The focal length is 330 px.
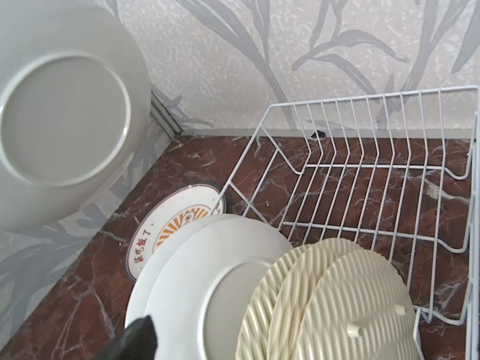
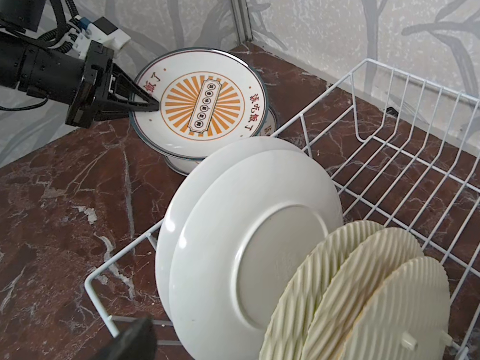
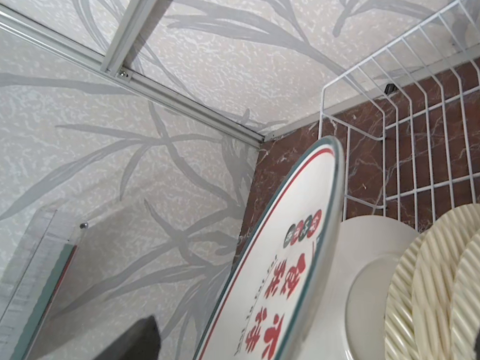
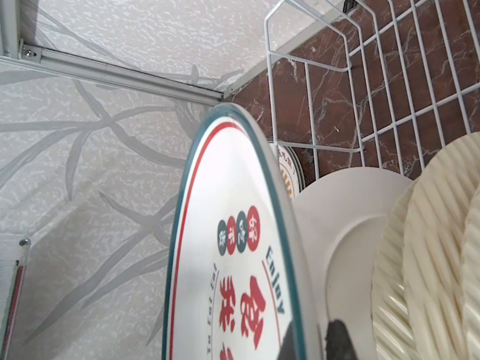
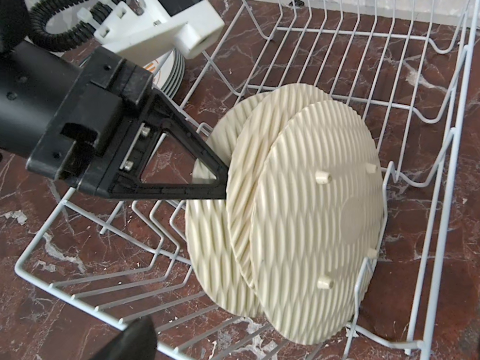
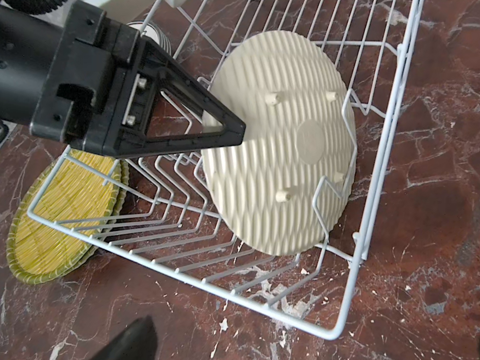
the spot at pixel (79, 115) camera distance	19 centimetres
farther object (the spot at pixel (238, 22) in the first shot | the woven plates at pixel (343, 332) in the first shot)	The spot at pixel (238, 22) in the first shot
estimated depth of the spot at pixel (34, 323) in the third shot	63 centimetres
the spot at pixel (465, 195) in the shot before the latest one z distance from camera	30 centimetres
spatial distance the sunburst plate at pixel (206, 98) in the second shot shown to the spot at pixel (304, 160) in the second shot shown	28 centimetres
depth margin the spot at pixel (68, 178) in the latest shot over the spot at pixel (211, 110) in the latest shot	32 centimetres
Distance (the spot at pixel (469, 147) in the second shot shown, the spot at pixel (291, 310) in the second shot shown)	44 centimetres
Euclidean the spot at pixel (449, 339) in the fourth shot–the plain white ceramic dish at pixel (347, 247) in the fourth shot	11 centimetres
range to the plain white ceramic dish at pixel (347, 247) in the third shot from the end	25 centimetres
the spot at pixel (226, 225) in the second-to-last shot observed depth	24 centimetres
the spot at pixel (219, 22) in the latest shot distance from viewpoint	55 centimetres
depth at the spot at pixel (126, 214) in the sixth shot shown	49 centimetres
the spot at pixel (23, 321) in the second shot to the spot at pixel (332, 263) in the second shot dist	40 centimetres
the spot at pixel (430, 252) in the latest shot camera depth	27 centimetres
